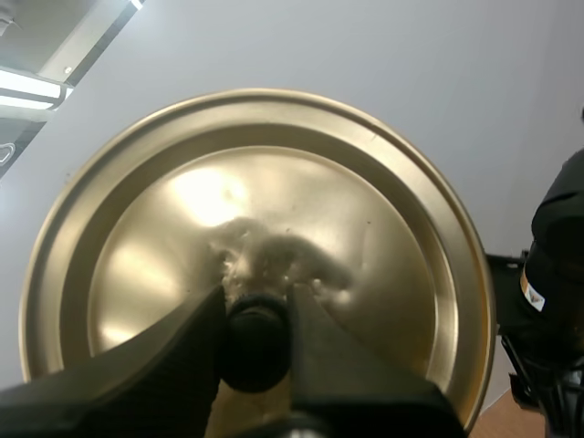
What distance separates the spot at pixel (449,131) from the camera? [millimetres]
473
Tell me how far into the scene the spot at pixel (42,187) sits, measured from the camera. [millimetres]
399
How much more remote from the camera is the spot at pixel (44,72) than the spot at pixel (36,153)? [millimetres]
2441
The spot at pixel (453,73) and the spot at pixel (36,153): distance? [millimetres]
510
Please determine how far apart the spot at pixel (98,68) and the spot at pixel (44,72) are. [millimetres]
3224
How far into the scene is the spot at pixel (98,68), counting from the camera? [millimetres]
378
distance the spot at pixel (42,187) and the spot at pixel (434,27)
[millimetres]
504
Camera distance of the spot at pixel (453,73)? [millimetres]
455
